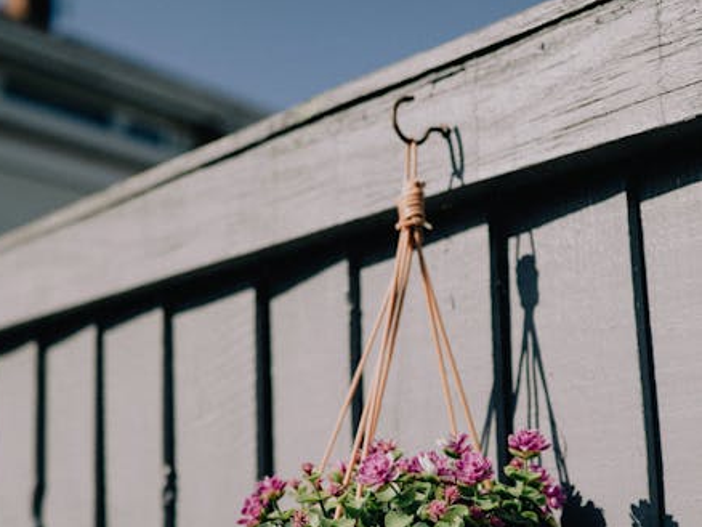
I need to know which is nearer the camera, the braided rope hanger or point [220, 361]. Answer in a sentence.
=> Comparing the braided rope hanger and point [220, 361], the smaller distance from the camera belongs to the braided rope hanger.
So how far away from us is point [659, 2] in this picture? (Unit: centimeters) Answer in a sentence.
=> The depth of point [659, 2] is 105.2 cm.
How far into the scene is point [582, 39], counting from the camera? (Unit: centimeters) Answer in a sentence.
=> The distance between the camera and point [582, 39] comes out to 110.0 cm.
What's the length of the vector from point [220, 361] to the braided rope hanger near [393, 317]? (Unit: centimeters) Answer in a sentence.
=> The straight-line distance between point [220, 361] and the braided rope hanger near [393, 317] is 30.9 cm.
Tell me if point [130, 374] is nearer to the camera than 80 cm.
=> No.
